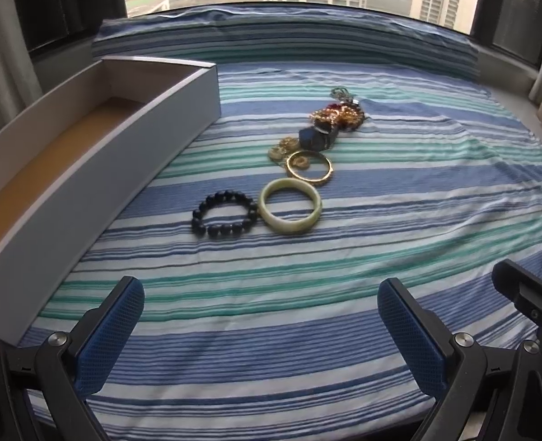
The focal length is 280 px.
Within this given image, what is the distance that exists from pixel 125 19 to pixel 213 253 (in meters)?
0.72

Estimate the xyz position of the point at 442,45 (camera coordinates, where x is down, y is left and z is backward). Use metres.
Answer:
(-0.524, -0.543, -0.615)

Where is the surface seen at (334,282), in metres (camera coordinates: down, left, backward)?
(0.066, -0.066, -0.282)

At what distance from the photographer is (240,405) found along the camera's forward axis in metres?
0.20

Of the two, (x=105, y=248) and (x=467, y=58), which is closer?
(x=105, y=248)

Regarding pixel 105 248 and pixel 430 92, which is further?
pixel 430 92

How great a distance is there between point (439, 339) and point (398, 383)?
0.20 metres

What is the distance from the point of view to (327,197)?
13.90 inches

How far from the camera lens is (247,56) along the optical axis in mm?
616

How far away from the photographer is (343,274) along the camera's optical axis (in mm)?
289

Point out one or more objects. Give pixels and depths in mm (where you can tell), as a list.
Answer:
- gold bangle (309, 168)
- pale green bangle (290, 206)
- dark watch (317, 139): 389 mm
- long white box (90, 168): 256 mm
- striped cloth (397, 217): 335 mm
- dark bead bracelet (224, 215)

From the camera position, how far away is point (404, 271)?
289 mm

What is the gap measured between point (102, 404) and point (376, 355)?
268 millimetres

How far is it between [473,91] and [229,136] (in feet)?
2.52

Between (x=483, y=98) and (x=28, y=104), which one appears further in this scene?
(x=483, y=98)

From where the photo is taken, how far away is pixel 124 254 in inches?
11.52

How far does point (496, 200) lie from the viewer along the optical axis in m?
0.36

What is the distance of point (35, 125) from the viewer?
360 millimetres
